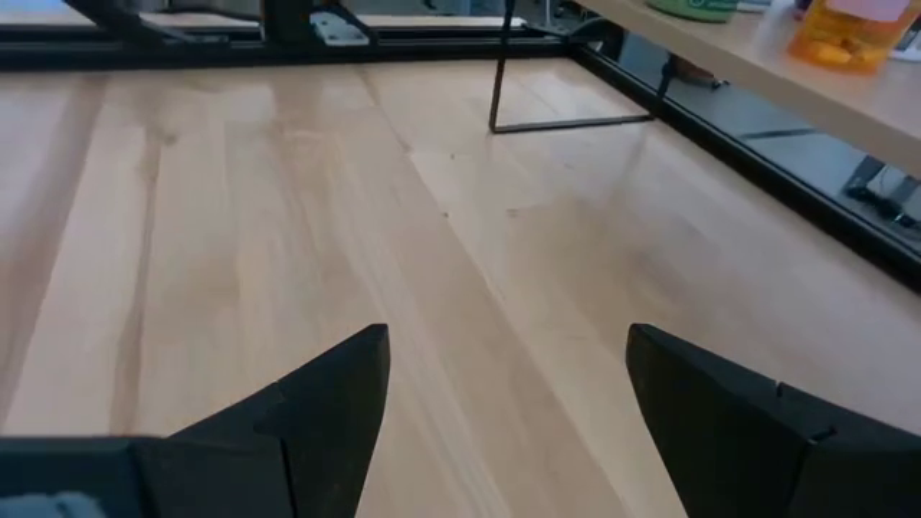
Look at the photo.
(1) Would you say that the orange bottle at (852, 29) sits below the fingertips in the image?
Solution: no
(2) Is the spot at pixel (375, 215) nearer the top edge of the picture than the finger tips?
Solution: yes
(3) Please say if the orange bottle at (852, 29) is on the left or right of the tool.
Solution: right
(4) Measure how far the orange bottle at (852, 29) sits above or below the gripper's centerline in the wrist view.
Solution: up: 8.0 centimetres
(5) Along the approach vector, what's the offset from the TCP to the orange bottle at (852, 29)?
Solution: 13.1 centimetres
